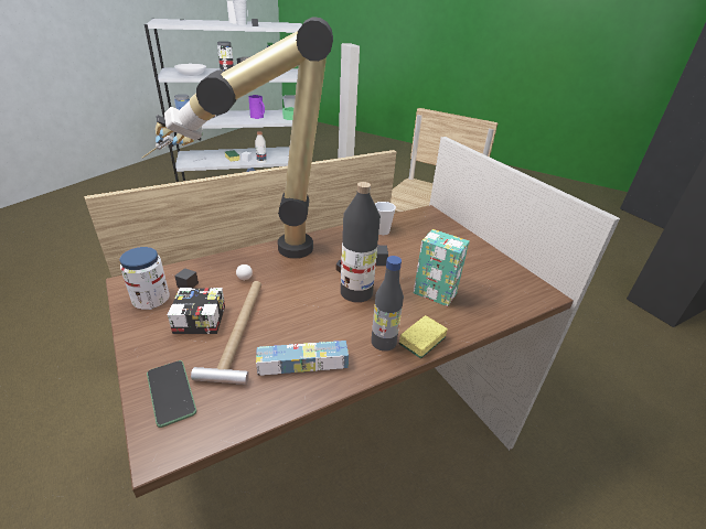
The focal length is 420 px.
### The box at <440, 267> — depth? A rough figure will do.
104 cm

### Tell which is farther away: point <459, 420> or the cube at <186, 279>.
point <459, 420>

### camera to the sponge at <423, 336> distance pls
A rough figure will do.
95 cm

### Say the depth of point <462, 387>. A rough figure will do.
169 cm

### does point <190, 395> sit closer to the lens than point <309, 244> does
yes

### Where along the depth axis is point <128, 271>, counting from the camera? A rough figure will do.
96 cm

